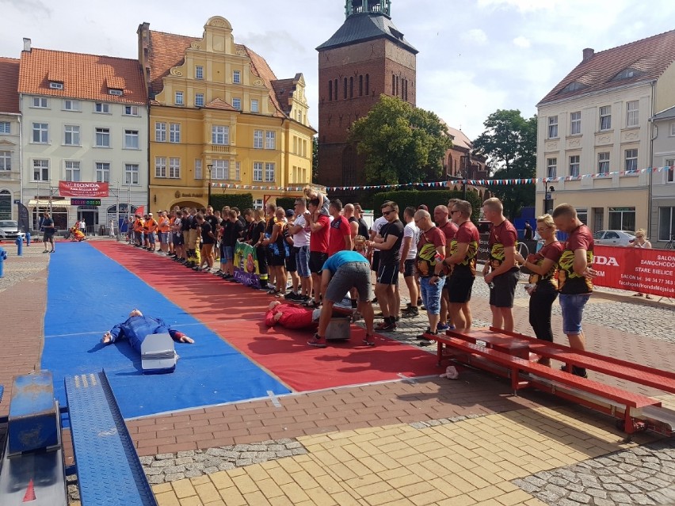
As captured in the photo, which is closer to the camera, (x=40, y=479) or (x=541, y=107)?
(x=40, y=479)

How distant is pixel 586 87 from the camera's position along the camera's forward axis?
141 feet

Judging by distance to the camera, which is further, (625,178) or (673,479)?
(625,178)

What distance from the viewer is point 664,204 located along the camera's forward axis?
121 ft

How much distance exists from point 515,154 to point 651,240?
101 ft

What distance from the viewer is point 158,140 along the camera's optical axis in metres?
49.9

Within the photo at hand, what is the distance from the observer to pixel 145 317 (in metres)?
8.07

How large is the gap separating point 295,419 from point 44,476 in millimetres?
2195

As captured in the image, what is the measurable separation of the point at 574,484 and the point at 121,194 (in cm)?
4941

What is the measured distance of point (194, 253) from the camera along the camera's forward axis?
60.0 feet

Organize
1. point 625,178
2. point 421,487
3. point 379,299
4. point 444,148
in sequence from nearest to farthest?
point 421,487, point 379,299, point 625,178, point 444,148

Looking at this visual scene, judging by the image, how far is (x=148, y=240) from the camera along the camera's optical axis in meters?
27.2

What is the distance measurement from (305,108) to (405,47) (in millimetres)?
19829

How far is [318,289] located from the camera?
10.5m

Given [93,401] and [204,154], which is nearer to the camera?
[93,401]

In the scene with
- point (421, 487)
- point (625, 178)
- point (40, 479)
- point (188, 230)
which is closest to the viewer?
point (40, 479)

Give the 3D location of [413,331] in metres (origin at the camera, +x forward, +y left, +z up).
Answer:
(8.76, -1.17, -1.20)

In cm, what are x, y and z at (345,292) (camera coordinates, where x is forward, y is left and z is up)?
(742, -11, -51)

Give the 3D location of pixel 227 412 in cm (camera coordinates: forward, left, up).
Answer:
(503, 96, -140)

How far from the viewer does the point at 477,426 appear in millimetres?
4840

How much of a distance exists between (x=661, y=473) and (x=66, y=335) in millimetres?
7404

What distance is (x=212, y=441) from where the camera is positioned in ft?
14.4

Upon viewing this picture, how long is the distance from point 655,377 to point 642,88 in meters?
40.1
